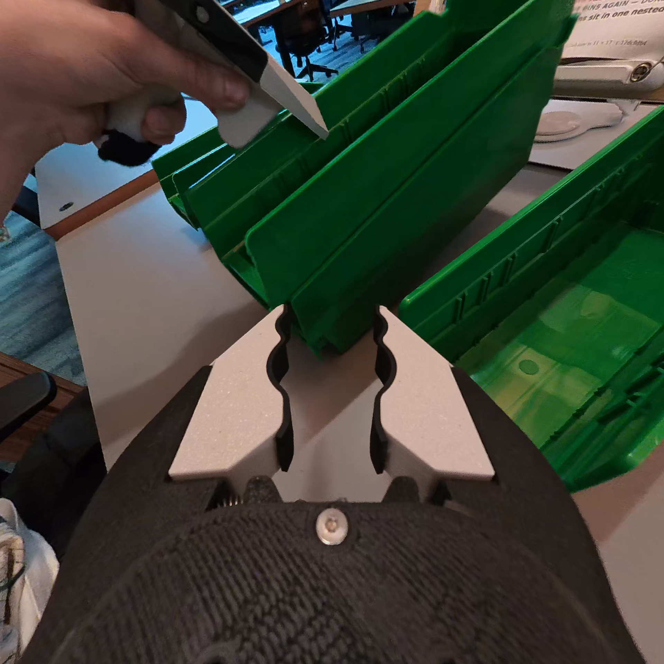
* **farther from lens, pixel column 445, row 310 or pixel column 171, row 169:** pixel column 171, row 169
* **pixel column 63, row 453 z distance from camera:** 13 in
* **further back: pixel column 168, row 574 or pixel column 54, row 230:** pixel column 54, row 230
* **pixel column 536, row 289 depth:** 9 in
